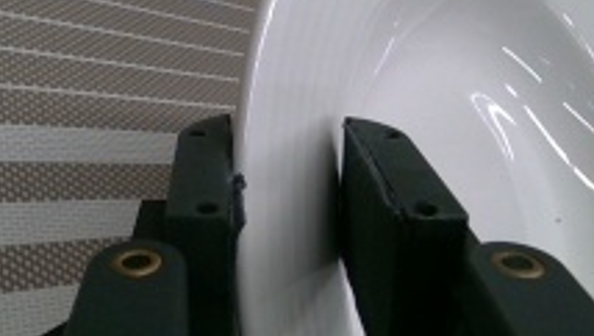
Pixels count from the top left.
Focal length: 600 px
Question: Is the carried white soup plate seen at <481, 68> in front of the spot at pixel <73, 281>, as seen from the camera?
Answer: No

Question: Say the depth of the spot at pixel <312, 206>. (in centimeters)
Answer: 9.8 cm

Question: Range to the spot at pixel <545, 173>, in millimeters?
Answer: 204 mm

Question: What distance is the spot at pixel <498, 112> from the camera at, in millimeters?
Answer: 195 mm

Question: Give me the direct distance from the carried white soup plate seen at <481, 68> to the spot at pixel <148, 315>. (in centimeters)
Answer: 15.5 cm

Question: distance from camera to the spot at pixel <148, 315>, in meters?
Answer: 0.062 m

